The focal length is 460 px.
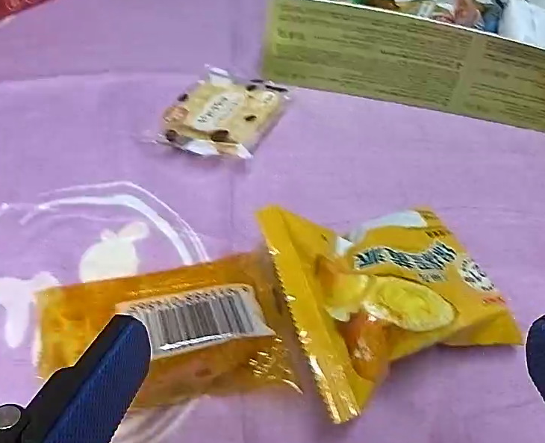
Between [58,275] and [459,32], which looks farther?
[459,32]

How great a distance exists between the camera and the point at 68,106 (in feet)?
0.955

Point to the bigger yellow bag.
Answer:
(396,296)

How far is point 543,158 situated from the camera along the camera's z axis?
11.16 inches

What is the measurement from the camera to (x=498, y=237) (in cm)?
23.8

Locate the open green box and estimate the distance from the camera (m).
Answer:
(448, 69), 0.279 m

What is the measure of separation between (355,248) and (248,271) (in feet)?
0.143

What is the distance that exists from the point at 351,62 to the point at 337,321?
0.197 metres

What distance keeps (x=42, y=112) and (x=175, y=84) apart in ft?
0.323

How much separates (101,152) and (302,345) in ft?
0.578

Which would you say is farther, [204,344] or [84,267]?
[84,267]

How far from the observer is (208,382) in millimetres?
173

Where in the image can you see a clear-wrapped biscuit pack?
[220, 117]

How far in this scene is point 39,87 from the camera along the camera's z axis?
0.999 feet

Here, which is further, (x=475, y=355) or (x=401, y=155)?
(x=401, y=155)

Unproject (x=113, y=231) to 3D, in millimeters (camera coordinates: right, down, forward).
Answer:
(-83, 6, 230)

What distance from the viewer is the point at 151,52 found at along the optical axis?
1.097 feet

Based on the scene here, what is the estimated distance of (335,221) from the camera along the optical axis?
0.792ft

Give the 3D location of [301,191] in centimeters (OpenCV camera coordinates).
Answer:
(1.6, -1.6, 25.3)

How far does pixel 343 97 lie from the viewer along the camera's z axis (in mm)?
309
